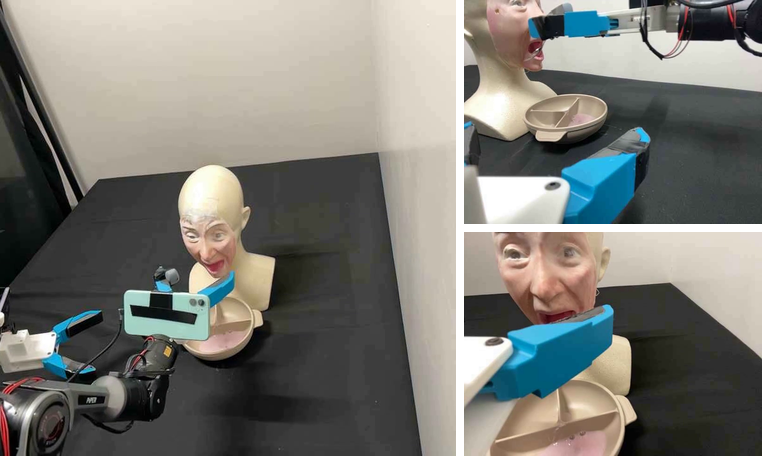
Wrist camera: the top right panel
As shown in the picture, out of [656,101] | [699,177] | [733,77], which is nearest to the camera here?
[699,177]

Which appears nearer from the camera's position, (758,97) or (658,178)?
(658,178)

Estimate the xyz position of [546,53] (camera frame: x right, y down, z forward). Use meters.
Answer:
(-0.289, -0.254, 0.891)

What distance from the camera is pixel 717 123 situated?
0.460 metres

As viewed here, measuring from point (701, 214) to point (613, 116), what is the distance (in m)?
0.288

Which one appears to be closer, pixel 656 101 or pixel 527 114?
pixel 527 114

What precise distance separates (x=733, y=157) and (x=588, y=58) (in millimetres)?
625

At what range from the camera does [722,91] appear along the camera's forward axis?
611 mm

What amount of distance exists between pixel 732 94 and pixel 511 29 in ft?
1.907

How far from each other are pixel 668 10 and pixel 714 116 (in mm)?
292

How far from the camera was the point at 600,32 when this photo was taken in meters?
0.331

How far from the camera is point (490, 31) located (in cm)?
37.0

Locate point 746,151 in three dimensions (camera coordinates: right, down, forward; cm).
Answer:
(24.4, 7.3, 37.7)

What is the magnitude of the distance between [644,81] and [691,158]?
0.391 m

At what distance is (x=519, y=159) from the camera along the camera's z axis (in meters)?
0.378

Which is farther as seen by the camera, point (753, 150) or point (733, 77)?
point (733, 77)

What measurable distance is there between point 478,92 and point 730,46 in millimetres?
692

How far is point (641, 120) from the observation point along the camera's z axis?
0.483m

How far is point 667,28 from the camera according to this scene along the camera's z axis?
31.5 cm

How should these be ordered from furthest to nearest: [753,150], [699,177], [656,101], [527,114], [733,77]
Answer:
[733,77]
[656,101]
[527,114]
[753,150]
[699,177]

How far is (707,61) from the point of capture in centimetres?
66.1

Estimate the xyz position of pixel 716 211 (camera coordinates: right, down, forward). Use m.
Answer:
(0.139, 0.134, 0.277)

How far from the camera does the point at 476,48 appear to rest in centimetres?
41.2
